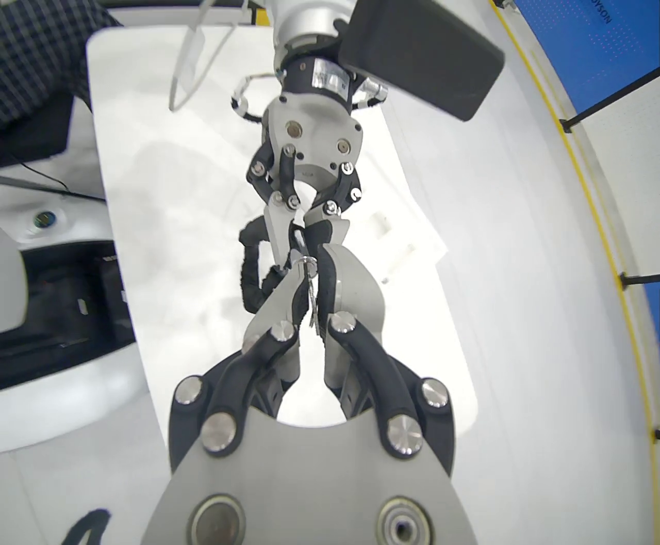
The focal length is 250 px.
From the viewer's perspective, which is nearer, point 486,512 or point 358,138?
point 358,138

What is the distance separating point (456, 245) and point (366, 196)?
1.148m

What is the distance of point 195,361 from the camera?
0.401 metres

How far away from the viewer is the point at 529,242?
1.657 metres

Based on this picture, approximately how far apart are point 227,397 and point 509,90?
2.956 m

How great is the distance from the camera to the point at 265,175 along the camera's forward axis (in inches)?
6.99

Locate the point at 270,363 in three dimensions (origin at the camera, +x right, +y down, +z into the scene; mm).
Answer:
(-16, 30, 76)

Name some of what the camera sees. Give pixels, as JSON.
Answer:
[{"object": "key", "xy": [313, 299]}]

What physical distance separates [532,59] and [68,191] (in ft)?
12.420

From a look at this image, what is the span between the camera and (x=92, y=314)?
0.634 metres

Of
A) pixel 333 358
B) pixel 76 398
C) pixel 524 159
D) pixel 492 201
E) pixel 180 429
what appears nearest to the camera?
pixel 180 429

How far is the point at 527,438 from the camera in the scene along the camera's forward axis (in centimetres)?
133.2

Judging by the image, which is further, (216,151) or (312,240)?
(216,151)

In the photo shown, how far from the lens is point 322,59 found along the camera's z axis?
0.176m

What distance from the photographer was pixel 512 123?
1891 mm

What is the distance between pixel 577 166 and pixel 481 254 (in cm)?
175.7

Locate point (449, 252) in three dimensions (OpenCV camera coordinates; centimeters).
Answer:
(72.7, -7.0, 140.2)

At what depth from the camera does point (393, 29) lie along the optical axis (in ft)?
0.279
